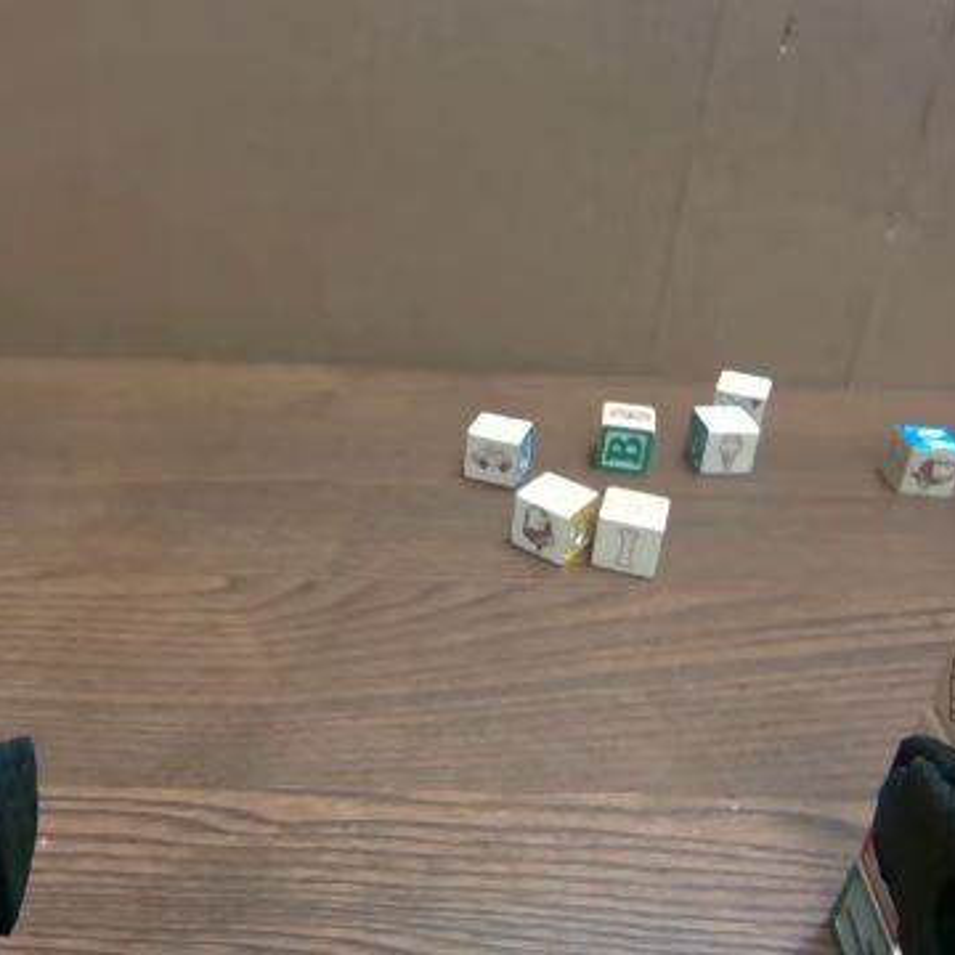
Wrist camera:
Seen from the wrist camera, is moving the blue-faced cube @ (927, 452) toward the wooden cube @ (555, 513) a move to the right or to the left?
left
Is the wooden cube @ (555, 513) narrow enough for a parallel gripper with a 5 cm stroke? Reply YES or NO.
YES
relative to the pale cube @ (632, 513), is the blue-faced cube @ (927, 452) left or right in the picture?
right
